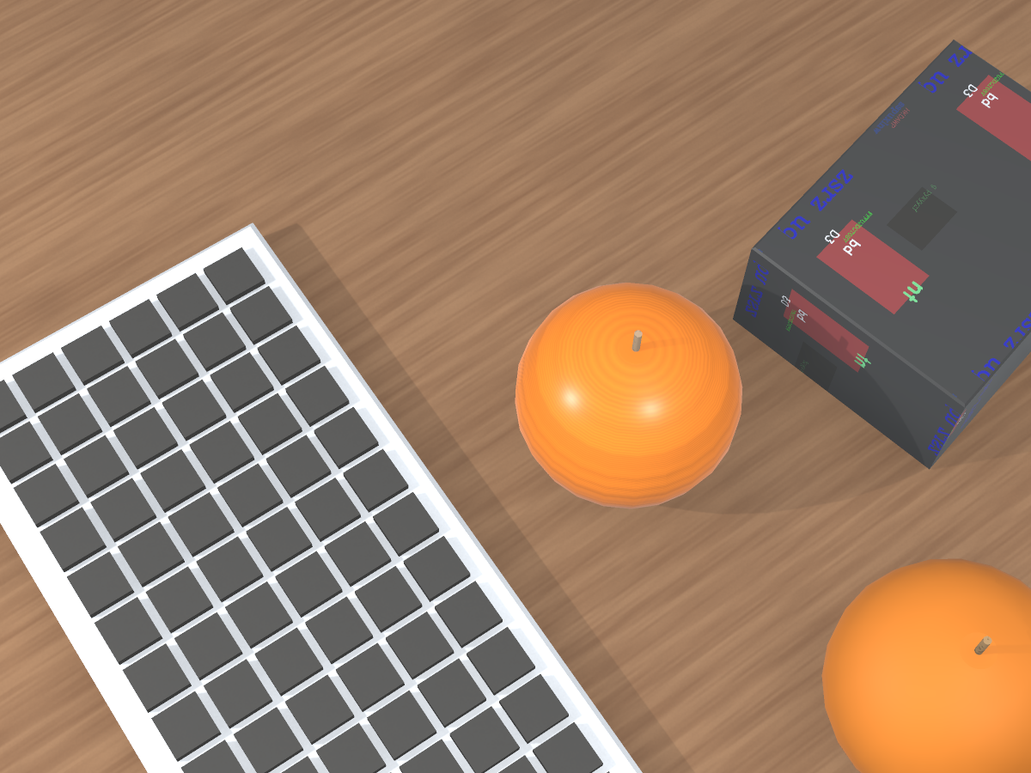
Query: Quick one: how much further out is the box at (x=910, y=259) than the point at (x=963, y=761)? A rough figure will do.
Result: It's 0.08 metres deeper.
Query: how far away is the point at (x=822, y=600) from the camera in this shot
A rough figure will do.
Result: The depth is 0.60 metres.
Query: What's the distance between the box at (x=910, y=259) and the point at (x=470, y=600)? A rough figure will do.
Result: Roughly 0.19 metres in a straight line.
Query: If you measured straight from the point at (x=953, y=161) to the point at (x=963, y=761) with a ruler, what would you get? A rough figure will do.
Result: Somewhere around 0.21 metres.
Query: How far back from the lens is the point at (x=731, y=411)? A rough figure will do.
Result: 0.58 metres or so.
